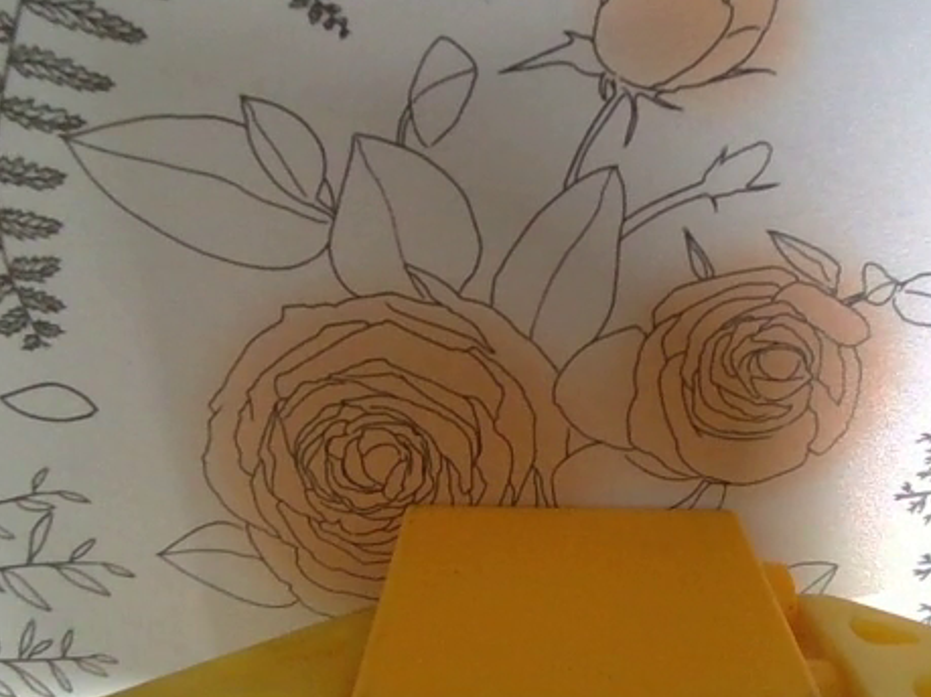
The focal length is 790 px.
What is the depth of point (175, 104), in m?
0.075
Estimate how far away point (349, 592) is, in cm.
9.4
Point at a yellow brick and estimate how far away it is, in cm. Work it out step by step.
Location: (579, 669)
Endpoints: (362, 670), (806, 670)
Span in pixels = 806 - 362 = 444 px
Real span ≈ 3.9 cm
Depth = focal length * real span / span in pixels = 790 * 3.9 / 444 = 6.9 cm
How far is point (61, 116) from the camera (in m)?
0.075
